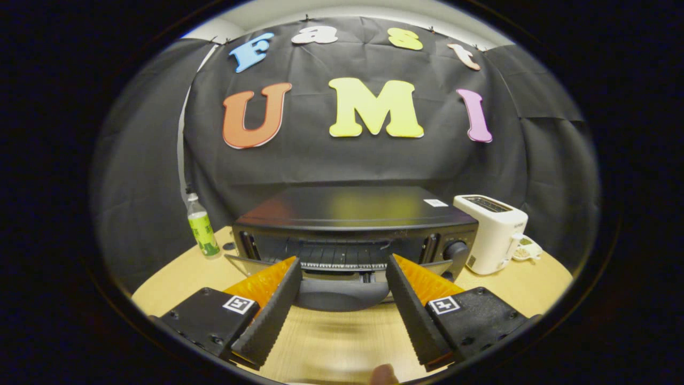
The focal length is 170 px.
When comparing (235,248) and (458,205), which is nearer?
(458,205)

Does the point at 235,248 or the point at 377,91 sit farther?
the point at 377,91

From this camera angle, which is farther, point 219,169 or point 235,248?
point 219,169

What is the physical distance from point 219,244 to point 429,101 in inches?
39.57

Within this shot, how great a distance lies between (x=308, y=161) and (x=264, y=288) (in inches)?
21.17

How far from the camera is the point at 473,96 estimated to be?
20.09 inches

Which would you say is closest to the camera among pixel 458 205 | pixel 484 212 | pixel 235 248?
pixel 484 212

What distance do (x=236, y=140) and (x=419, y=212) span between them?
0.684 metres

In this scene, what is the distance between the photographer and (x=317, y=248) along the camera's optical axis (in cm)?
38.3

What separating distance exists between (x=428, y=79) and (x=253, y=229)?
902mm

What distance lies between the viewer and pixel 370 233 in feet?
0.601

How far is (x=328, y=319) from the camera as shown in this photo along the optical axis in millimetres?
227

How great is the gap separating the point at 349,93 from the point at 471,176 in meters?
0.632

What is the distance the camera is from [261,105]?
543mm

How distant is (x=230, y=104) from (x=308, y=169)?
0.529 meters

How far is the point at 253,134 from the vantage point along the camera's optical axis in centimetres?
55.3

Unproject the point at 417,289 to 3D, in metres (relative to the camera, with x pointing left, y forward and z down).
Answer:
(-0.045, 0.090, 0.065)

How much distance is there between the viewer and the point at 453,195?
607 millimetres

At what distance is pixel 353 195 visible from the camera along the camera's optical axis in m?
0.311

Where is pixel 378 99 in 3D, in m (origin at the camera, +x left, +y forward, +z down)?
(-0.124, 0.569, -0.450)

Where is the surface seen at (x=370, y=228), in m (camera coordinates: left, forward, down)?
(-0.025, 0.183, 0.035)

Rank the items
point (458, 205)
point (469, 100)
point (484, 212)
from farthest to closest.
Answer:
point (469, 100), point (458, 205), point (484, 212)

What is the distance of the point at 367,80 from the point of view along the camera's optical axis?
1.844ft
